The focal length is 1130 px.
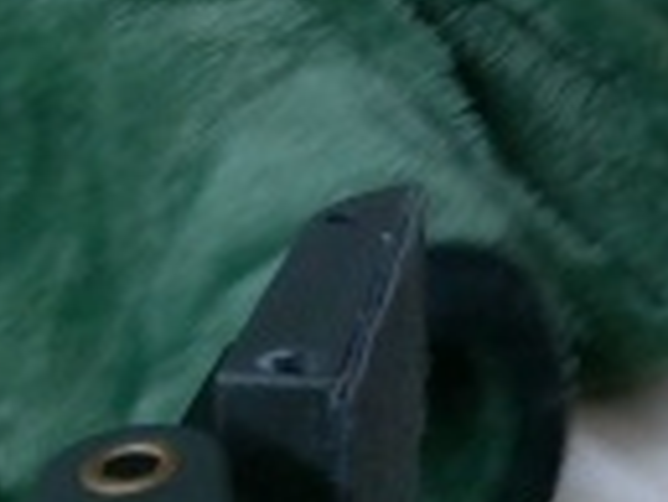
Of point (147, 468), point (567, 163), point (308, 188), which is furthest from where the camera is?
point (567, 163)

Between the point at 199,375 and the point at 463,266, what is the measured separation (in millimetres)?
30

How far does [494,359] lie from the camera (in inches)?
5.14

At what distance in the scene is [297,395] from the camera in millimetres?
71

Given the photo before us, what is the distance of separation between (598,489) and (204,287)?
0.07m

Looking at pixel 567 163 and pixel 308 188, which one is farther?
pixel 567 163

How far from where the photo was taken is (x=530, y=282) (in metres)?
0.12

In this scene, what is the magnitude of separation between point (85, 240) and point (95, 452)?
87 mm

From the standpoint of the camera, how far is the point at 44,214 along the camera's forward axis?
162mm

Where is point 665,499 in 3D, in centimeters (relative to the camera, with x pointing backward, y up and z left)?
(-15.6, -3.5, -4.7)

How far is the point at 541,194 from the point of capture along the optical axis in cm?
15.8

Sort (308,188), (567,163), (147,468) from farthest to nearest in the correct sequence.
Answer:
(567,163)
(308,188)
(147,468)

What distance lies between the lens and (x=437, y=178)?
13.9 centimetres

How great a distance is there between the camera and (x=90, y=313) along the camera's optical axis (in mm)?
152

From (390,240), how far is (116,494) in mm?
31

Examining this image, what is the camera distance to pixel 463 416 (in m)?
0.14

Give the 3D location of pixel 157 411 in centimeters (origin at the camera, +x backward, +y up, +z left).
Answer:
(-13.8, -1.9, 2.0)

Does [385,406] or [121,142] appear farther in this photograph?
[121,142]

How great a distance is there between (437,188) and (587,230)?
2.9 cm

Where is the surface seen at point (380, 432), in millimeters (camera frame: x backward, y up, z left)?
(-78, -12, -3)

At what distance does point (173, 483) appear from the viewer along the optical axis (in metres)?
0.07

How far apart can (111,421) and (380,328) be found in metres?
0.08

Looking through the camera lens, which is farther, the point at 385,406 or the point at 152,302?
the point at 152,302
